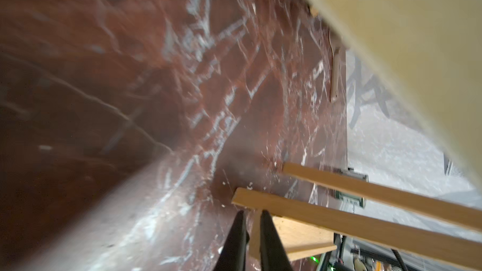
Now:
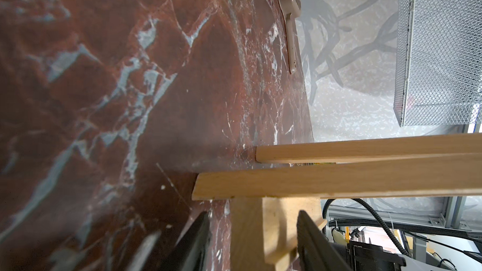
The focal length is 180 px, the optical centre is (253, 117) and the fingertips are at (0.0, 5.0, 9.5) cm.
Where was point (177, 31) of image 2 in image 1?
[245, 90]
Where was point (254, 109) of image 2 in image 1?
[288, 136]
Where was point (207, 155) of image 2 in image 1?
[249, 167]
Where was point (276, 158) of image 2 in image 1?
[295, 174]
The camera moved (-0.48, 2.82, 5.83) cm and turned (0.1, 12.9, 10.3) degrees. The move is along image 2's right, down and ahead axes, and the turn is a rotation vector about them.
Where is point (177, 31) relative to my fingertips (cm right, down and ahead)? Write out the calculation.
Match in image 1: (245, 90)
Lens distortion: small
Corrected for the turn = (245, 90) rotated by (-0.1, -12.9, -10.3) degrees = (199, 95)
Disparity in y = 95 - 31 = 64 px
Pixels from centre = 95 - 117 = -22 px
Depth = (focal length * move down - pixels from centre * move ahead) / disparity = (180 * 2.82 - (-22) * 5.83) / 64 = (507.6 - (-128.26)) / 64 = 635.86 / 64 = 9.9 cm
Right of the camera: about -4.2 cm
Down from the camera: about -4.5 cm
Offset = (right, down, depth) - fingertips = (-4.2, -4.5, 9.9) - (0.0, 5.0, 9.5) = (-4.2, -9.5, 0.4) cm
Would closing now pinch that exact spot? no
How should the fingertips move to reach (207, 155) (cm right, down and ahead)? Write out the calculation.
Match in image 1: (249, 167)
Lens distortion: small, but non-square pixels can throw off triangulation
Depth: about 11.8 cm
Right of the camera: about -3.0 cm
Down from the camera: about 2.3 cm
Offset = (right, down, depth) - fingertips = (-3.0, 2.3, 11.8) - (0.0, 5.0, 9.5) = (-3.0, -2.7, 2.3) cm
Would closing now pinch that exact spot? no
